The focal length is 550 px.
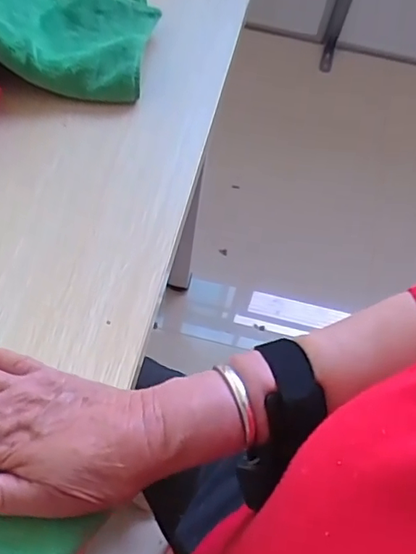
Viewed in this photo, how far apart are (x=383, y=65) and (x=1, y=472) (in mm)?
2165

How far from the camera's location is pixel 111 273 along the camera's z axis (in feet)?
1.34

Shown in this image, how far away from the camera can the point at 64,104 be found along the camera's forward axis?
0.51 m

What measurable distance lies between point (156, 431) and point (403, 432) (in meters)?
0.14

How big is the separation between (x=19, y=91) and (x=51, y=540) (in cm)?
38.8

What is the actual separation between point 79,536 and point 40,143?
338mm

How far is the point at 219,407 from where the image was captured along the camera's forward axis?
29.9 centimetres

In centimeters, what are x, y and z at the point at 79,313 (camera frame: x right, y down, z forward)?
(-9.3, 2.7, 39.0)

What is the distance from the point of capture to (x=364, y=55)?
2.14 meters

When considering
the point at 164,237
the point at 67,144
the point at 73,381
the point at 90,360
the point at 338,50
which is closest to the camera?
the point at 73,381

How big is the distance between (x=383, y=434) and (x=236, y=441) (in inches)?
4.60

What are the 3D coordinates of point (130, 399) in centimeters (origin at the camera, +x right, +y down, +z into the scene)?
(-4.5, 7.2, 31.0)

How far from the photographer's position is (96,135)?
50.5cm

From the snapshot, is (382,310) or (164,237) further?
(164,237)

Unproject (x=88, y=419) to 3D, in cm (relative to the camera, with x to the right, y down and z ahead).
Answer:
(-6.7, 8.0, 29.6)

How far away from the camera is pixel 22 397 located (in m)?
0.31

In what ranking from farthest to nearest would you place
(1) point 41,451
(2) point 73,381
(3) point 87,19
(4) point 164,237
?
1. (3) point 87,19
2. (4) point 164,237
3. (2) point 73,381
4. (1) point 41,451

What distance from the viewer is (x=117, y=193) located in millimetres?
462

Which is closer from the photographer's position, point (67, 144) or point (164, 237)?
point (164, 237)

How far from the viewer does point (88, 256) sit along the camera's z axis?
41.8 centimetres

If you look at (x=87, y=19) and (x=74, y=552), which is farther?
(x=87, y=19)

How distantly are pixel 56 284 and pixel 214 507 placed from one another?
0.787 ft

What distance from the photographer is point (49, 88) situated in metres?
0.51
